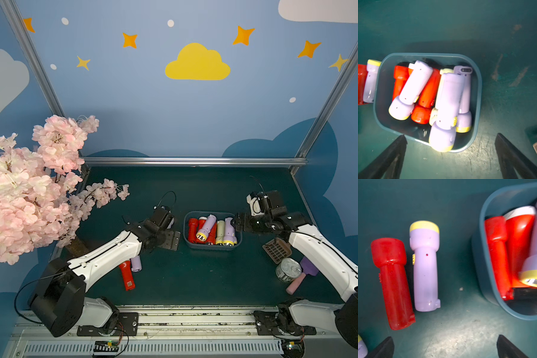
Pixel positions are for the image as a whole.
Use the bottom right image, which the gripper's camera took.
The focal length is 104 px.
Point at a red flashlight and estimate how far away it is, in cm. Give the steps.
Pixel: (393, 283)
Opposite edges: (385, 238), (403, 328)
Apparent span = √((403 - 385)² + (328 - 238)²) = 92 px
Physical span ≈ 12.1 cm
Depth = focal length · physical span / apparent span = 104 · 12.1 / 92 = 13.7 cm
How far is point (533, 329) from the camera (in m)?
0.20
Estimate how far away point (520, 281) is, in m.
0.16
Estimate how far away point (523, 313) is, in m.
0.14
